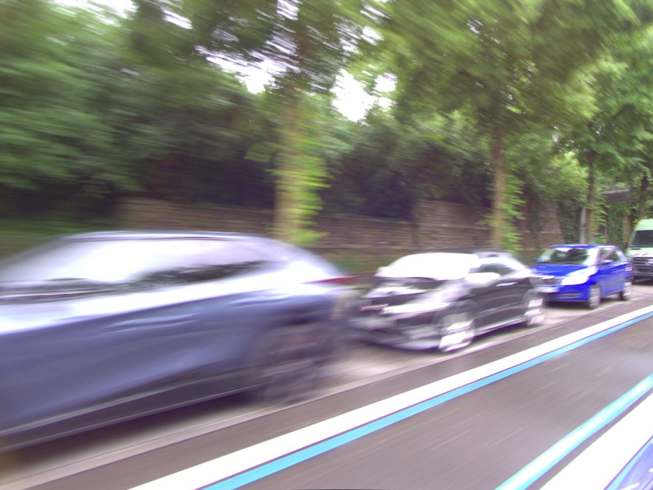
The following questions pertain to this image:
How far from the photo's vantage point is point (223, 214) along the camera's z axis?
12.8 meters

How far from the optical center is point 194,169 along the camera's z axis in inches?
487

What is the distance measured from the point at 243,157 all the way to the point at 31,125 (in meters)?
5.58

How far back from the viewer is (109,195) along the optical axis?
44.4 ft

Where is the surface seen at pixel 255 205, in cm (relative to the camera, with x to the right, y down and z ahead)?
(-253, -137, 1455)

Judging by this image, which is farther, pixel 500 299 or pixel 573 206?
pixel 573 206

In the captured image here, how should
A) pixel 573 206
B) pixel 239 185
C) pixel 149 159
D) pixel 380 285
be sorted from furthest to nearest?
pixel 573 206 > pixel 239 185 > pixel 149 159 > pixel 380 285

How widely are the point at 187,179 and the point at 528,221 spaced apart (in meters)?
21.5

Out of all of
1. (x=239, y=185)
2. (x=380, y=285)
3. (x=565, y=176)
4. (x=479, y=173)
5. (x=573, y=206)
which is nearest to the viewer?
(x=380, y=285)

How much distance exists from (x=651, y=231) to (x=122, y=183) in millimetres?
19769

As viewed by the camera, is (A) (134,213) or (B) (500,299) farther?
(A) (134,213)

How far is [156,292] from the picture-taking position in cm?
309

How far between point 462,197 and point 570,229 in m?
12.9

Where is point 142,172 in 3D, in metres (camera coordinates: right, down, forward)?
(-5.63, -2.15, 12.64)

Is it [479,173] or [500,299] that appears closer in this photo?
[500,299]

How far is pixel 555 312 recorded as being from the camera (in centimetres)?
860

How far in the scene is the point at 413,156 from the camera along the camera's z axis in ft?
50.9

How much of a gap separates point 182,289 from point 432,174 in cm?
1464

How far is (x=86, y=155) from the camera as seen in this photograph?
9959 millimetres

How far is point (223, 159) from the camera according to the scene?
503 inches

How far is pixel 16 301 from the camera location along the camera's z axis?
261cm

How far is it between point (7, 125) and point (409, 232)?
14.1 m

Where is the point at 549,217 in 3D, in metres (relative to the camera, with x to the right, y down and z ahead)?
(15.16, -1.78, 26.98)
